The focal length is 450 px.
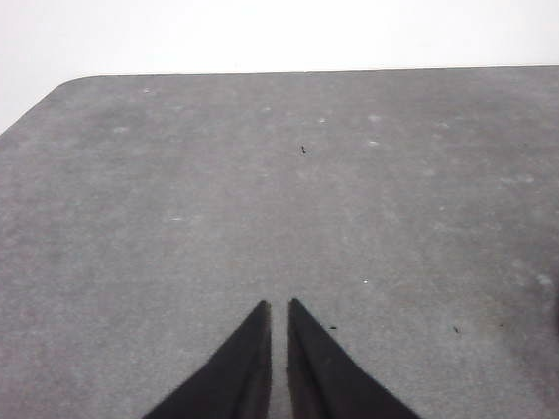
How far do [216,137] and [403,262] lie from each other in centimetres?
27.0

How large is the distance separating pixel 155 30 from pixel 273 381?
22.88 inches

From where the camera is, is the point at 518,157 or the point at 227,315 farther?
the point at 518,157

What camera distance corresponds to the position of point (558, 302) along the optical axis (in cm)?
28.4

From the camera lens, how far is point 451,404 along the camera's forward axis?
0.23 m

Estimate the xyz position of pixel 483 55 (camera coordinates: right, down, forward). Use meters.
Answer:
(0.317, -0.239, 0.701)

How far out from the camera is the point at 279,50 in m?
0.69

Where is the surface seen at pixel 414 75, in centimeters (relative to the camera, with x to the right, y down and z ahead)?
(20.3, -20.1, 67.5)

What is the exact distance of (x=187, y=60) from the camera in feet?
2.26

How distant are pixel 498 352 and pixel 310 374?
21.0 centimetres

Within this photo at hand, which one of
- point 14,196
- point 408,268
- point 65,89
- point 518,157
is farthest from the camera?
point 65,89

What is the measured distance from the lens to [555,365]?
9.64 inches

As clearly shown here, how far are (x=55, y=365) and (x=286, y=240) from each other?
0.557 feet

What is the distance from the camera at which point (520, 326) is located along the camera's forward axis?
0.27 metres

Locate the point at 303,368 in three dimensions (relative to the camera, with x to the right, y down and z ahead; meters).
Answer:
(0.005, 0.032, 0.091)

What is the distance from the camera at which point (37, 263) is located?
323mm

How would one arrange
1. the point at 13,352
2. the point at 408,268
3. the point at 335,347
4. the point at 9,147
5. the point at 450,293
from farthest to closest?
the point at 9,147 → the point at 408,268 → the point at 450,293 → the point at 13,352 → the point at 335,347

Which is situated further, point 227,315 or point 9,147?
point 9,147

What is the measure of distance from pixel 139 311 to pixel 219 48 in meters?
0.50

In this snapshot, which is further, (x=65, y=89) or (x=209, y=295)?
(x=65, y=89)

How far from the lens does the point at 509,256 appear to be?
322 millimetres

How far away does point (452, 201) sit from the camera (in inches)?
15.10

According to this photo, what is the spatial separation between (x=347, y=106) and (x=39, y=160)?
0.36m
